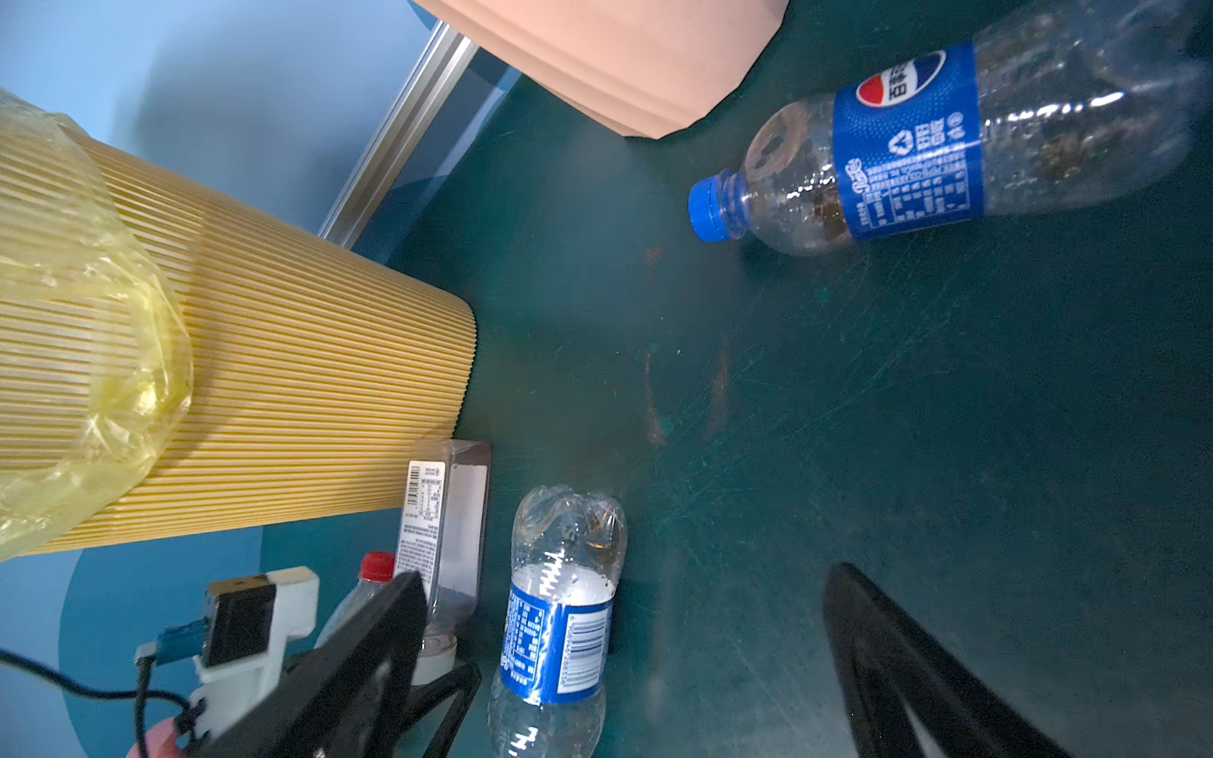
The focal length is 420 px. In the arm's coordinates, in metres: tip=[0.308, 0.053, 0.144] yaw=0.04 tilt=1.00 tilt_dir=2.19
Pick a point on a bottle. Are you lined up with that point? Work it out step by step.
Bottle: pixel (1042, 117)
Where the gripper would land if lowered straight down: (798, 539)
Gap right in the image ≈ 0.103 m
Gap up in the image ≈ 0.117 m
Image right, in the arm's axes = (cos(yaw), sin(yaw)) = (cos(0.04), sin(0.04)) = (0.999, 0.040)
Image up, in the arm's axes = (-sin(yaw), cos(yaw)) = (-0.040, 0.999)
Move = gap right × image right + gap up × image up = 0.103 × (0.999, 0.040) + 0.117 × (-0.040, 0.999) = (0.098, 0.121) m
New position = tip + move = (0.308, 0.053) + (0.098, 0.121) = (0.406, 0.174) m
Length of the move = √(0.098² + 0.121²) = 0.156 m
Lined up (within 0.02 m)? 0.156 ≥ 0.02, so no
